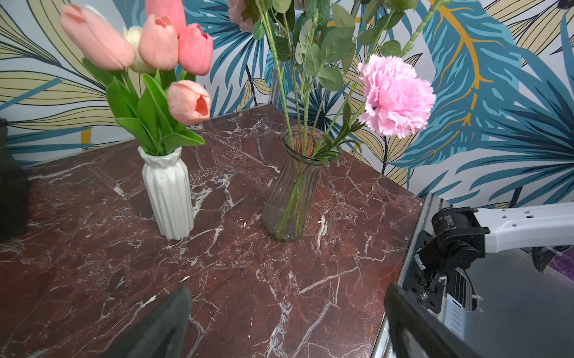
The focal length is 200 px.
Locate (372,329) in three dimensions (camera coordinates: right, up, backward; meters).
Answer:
(0.151, -0.249, -0.352)

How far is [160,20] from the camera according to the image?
186mm

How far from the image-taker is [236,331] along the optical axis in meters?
0.308

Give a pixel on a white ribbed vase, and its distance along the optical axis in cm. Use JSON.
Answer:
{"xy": [167, 198], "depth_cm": 31.0}

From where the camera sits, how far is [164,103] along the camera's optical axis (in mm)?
205

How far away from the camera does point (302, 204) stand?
14.58 inches

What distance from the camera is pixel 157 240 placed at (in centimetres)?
37.7

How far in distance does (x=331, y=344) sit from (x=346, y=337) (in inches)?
1.22

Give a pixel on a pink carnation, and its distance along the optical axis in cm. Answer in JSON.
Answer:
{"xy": [396, 96], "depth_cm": 16.0}

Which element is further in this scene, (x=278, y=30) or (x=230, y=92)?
(x=230, y=92)

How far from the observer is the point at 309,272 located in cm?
40.0

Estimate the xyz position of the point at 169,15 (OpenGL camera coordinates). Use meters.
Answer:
(-0.115, 0.149, -0.196)

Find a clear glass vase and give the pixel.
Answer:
[290, 198]

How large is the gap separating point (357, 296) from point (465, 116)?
21.97 inches

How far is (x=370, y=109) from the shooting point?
0.535ft

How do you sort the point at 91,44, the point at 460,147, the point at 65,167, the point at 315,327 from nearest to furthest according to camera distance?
the point at 91,44 → the point at 315,327 → the point at 65,167 → the point at 460,147

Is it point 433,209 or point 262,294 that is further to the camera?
point 433,209

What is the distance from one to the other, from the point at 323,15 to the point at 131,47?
9.55 inches

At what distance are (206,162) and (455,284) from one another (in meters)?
0.664

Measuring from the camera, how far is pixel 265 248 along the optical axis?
41.5cm
